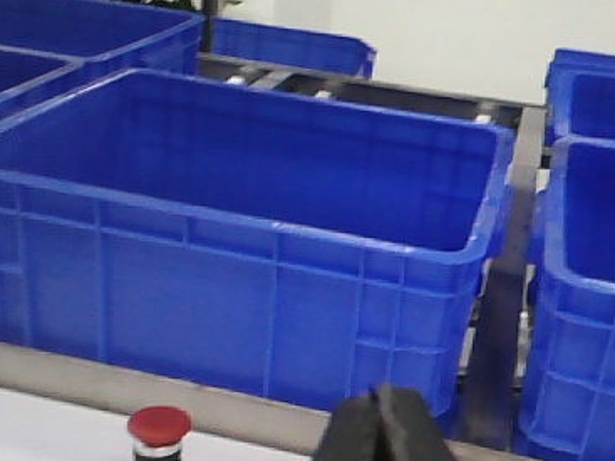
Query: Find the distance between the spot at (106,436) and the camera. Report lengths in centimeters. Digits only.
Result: 63.6
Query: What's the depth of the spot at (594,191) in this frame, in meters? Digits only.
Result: 0.812
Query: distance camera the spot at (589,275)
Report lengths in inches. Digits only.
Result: 33.1
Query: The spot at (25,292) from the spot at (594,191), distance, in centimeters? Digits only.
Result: 53.5
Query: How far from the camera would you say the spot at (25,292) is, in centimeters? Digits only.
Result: 67.3
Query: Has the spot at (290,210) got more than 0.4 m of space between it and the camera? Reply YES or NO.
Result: YES
